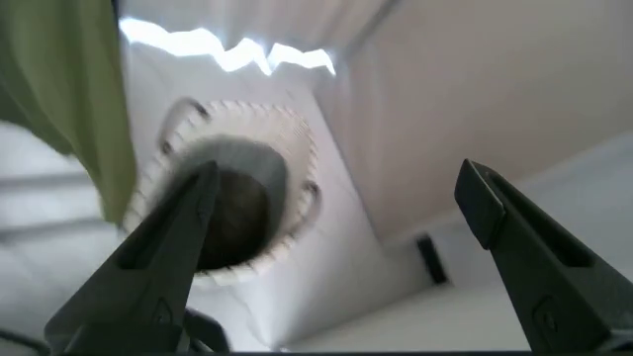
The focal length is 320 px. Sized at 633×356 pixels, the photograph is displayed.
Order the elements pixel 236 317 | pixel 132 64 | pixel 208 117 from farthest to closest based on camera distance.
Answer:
1. pixel 132 64
2. pixel 236 317
3. pixel 208 117

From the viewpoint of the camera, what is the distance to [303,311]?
107.6cm

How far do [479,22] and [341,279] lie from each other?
3.208ft

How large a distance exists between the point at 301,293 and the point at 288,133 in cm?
56.2

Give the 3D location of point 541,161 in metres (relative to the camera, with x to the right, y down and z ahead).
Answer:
(0.636, -0.040, 0.871)

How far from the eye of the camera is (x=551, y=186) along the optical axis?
85.7 centimetres

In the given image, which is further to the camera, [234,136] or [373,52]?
[373,52]

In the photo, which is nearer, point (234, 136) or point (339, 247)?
point (234, 136)

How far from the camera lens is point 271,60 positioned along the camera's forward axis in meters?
1.57

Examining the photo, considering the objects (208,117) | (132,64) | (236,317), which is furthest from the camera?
(132,64)

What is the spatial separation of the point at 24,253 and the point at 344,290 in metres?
0.97

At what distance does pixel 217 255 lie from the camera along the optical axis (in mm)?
1022

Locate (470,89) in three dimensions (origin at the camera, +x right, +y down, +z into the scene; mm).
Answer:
(504, -276, 1009)

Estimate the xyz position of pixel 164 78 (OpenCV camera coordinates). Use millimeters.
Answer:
(-586, -388, 1263)

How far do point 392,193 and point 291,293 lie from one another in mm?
539

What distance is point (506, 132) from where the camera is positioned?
93.3cm

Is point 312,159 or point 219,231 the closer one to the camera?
point 312,159

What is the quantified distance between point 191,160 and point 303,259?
1.792 ft

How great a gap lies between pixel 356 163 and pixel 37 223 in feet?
3.62

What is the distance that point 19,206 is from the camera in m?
0.86

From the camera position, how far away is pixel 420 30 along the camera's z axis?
3.707ft

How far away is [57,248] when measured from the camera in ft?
2.82

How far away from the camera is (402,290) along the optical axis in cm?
128.2
